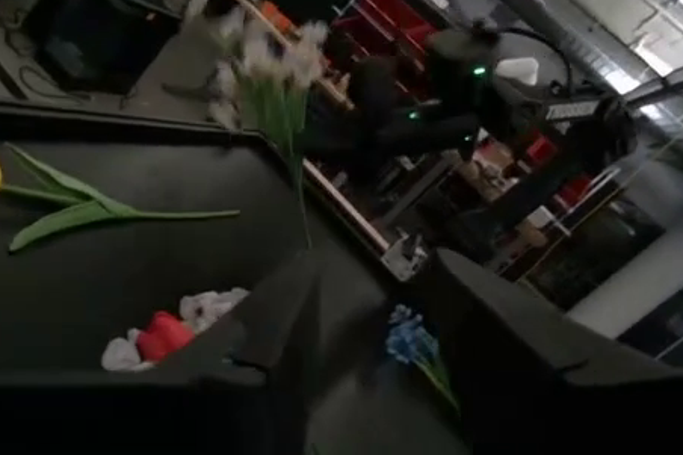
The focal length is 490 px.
1. Suppose a robot must pull the broad leaf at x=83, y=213, not push it, so it lines up with the image centre. Which side of the broad leaf should the gripper hold, right or left?
right
2. Suppose a hand presses on the camera-view right side of the broad leaf and shoves it sideways; will the broad leaf go away from the gripper or toward the gripper?
away from the gripper
